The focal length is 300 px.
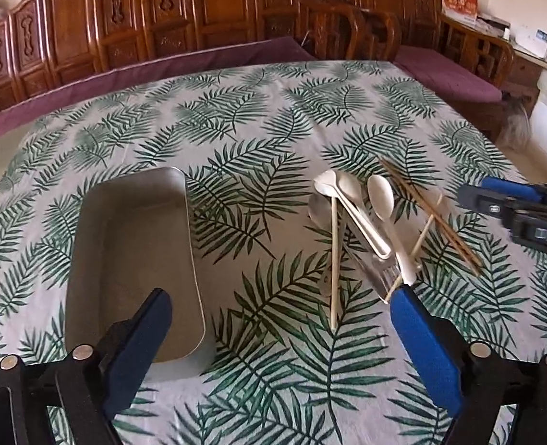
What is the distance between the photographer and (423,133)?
1.470 ft

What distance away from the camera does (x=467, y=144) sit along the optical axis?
0.434 m

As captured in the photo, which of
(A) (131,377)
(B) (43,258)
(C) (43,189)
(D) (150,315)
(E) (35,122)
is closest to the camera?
(A) (131,377)

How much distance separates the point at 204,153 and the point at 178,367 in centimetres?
29.9

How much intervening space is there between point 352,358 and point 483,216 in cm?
26.7

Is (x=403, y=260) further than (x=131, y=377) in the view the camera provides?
Yes

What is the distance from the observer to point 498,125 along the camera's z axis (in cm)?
99.7

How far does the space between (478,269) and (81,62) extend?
1484 mm

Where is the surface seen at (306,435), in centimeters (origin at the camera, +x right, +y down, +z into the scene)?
(2.4, 16.5, 18.4)

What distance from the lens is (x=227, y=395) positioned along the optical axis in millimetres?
206

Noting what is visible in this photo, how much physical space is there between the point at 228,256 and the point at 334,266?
0.105 metres

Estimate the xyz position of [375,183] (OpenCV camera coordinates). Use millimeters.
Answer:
(123, -47, 341)

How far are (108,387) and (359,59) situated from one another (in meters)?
0.912

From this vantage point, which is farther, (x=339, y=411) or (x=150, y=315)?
(x=339, y=411)

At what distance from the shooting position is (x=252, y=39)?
109.6 cm

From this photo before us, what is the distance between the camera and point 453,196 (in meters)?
0.349

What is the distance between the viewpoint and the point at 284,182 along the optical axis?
1.193 feet

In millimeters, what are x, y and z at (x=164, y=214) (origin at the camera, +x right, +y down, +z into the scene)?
(-126, -9, 326)

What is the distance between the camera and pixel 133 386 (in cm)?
7.8

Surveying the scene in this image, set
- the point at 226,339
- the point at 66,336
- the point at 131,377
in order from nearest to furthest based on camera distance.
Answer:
the point at 131,377, the point at 66,336, the point at 226,339

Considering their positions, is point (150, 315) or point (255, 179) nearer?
point (150, 315)

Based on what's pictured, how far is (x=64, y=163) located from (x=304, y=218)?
16.19 inches

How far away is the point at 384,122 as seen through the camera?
0.466m
